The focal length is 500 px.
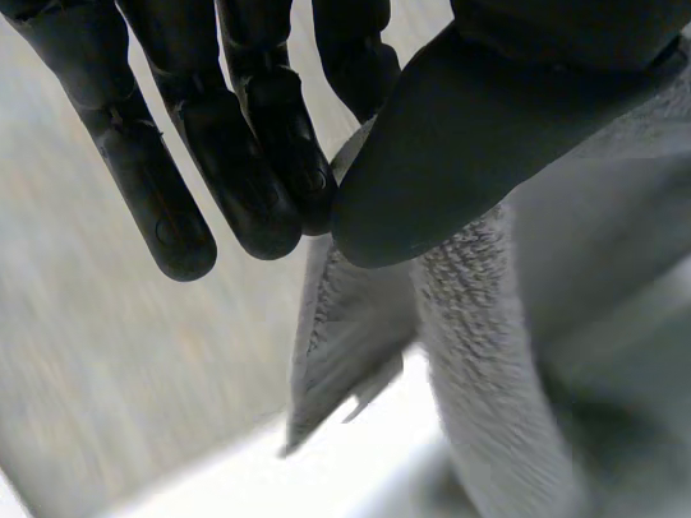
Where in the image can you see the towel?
[480, 336]

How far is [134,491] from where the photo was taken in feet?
2.000

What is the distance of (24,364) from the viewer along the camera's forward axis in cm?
57.3

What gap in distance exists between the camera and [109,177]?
579 millimetres

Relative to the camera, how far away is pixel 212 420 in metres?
0.628

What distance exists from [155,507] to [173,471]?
0.061 meters

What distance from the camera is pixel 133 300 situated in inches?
23.44

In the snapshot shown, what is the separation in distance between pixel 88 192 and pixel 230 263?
18.4 cm

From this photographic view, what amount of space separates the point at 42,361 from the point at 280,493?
0.332 m

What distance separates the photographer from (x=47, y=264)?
571mm

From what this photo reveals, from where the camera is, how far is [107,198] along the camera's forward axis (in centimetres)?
58.0

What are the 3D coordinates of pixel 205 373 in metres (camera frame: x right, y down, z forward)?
(-0.176, 0.144, 0.621)

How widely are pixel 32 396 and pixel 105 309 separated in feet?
0.438

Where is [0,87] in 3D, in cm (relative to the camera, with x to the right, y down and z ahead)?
(-38.6, -19.3, 54.5)

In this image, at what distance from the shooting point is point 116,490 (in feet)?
1.990
